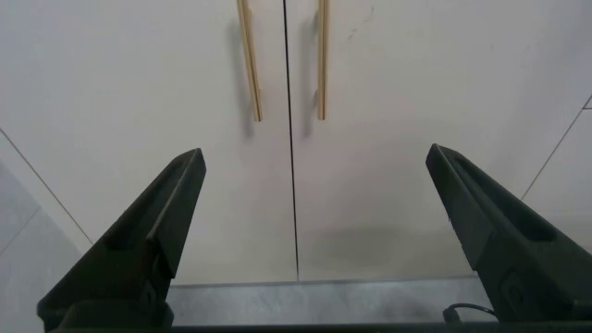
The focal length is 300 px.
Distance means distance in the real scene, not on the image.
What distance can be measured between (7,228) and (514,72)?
76.8cm

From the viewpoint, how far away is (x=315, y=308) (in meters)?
0.785

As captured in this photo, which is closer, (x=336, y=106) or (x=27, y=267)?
(x=336, y=106)

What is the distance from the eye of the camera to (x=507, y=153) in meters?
0.468

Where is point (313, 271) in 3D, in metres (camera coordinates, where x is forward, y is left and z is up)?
(0.690, -0.041, -0.233)

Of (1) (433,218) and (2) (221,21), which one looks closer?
(2) (221,21)

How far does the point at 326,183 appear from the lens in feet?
1.639

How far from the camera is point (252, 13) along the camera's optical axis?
0.322m

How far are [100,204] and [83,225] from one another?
76 mm

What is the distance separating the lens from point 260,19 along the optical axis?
1.073 feet

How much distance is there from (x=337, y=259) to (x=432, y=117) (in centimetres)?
37.5

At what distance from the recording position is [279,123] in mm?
418

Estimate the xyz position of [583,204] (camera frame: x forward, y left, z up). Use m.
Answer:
(0.570, -0.555, -0.067)

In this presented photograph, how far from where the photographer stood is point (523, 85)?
391mm

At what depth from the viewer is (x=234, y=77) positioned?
37.1 cm

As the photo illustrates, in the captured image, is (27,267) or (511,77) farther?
(27,267)

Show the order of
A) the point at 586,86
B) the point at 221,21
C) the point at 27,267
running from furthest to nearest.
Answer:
1. the point at 27,267
2. the point at 586,86
3. the point at 221,21

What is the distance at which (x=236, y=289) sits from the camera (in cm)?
83.1

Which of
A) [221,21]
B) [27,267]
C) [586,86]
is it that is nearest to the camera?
[221,21]

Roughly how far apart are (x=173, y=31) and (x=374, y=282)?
76.4 cm

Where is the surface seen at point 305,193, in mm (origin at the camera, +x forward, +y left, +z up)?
(515, -17, -40)

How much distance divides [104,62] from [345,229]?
0.470 m

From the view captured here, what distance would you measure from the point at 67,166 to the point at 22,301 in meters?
0.242
